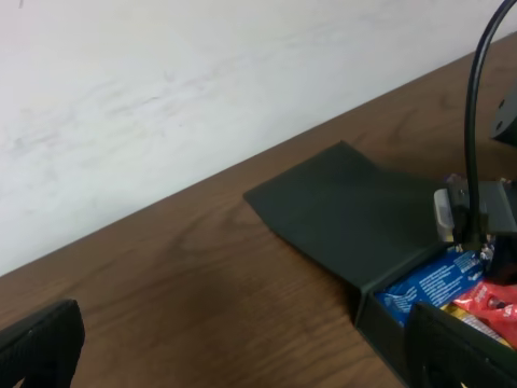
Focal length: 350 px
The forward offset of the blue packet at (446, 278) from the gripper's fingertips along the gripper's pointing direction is 21 centimeters.
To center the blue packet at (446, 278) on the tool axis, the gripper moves 21 centimeters to the right and 16 centimeters down.
